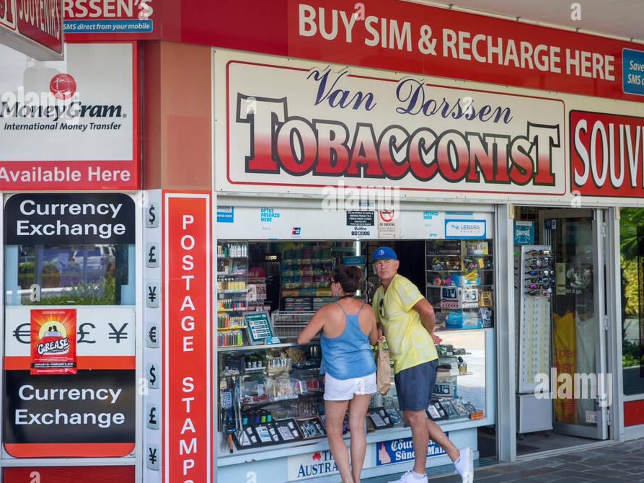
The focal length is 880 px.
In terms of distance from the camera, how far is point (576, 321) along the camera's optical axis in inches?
324

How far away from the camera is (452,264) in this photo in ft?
23.7

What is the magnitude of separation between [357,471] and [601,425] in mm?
2937

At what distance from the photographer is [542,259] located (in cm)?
812

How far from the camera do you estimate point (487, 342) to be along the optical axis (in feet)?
23.5

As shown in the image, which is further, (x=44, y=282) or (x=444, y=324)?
(x=444, y=324)

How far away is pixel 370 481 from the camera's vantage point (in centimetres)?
652

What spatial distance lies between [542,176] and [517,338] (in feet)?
5.30

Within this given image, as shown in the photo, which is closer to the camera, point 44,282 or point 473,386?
point 44,282

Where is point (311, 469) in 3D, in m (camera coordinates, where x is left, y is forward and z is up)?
(0.08, 6.32, -1.63)

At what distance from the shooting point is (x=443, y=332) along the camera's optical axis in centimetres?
706

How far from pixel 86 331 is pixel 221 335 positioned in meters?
0.92

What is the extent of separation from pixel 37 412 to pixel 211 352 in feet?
3.74

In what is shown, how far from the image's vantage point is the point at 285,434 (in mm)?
6276

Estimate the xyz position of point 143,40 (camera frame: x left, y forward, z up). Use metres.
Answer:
(1.11, 5.56, 1.26)

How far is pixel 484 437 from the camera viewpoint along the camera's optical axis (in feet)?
23.8

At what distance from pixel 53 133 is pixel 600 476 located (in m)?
4.62

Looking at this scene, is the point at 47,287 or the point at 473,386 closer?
the point at 47,287

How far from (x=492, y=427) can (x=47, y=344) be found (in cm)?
364

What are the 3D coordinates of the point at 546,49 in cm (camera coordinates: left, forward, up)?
(-189, 734, 162)

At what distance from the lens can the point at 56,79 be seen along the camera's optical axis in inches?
219
